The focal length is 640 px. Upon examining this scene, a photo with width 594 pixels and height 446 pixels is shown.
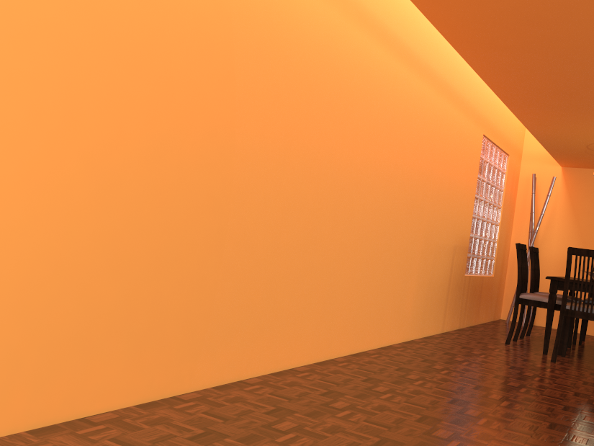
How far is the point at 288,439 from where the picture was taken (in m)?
2.02

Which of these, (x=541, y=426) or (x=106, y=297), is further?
(x=541, y=426)

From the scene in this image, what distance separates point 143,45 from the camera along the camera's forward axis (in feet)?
6.68

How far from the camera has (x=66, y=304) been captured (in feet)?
6.18

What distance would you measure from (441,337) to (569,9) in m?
2.84

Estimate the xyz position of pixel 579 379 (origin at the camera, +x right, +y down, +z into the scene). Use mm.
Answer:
(1707, 942, 3811)

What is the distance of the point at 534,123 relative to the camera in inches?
191

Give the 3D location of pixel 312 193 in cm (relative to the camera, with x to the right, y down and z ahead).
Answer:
(7, -14, 306)

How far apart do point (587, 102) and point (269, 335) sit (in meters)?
2.62

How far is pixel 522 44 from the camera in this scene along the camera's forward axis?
3124 mm

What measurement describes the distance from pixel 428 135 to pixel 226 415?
9.01 feet

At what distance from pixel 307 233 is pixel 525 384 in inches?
58.9

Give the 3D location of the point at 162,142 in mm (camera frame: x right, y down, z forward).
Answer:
(-451, -270, 2154)

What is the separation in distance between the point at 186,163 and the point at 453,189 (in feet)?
10.3

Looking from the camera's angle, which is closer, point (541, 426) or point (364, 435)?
point (364, 435)

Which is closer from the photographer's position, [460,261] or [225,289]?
[225,289]

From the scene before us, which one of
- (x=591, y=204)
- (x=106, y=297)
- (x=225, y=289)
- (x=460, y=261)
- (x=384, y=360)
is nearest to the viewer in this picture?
(x=106, y=297)

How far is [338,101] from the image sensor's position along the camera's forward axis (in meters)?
3.20

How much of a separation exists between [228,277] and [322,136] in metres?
0.92

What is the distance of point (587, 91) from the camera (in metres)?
3.80

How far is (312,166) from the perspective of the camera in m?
3.04

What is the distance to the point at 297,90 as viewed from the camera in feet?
9.36

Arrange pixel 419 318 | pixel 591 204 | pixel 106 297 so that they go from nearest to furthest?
pixel 106 297, pixel 419 318, pixel 591 204
